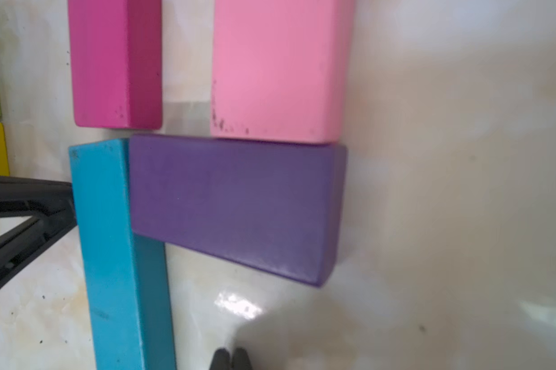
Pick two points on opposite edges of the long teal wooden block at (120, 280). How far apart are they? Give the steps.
Actual span ~ 3.0 cm
Edge pixels: (86, 285), (166, 274)
Apparent span = sqrt((166 - 86)**2 + (285 - 274)**2) = 81 px
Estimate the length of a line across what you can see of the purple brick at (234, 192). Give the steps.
Actual span ~ 2.8 cm
Edge pixels: (231, 261), (238, 140)
Apparent span = sqrt((238 - 231)**2 + (261 - 140)**2) = 121 px
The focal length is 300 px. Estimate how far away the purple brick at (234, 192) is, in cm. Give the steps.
Distance = focal length * actual span / apparent span = 300 * 2.8 / 121 = 6.9 cm
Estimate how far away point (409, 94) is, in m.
0.066
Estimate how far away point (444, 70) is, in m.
0.062
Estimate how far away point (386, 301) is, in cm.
7.4
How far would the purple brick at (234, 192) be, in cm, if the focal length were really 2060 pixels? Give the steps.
Distance = focal length * actual span / apparent span = 2060 * 2.8 / 121 = 47.7 cm
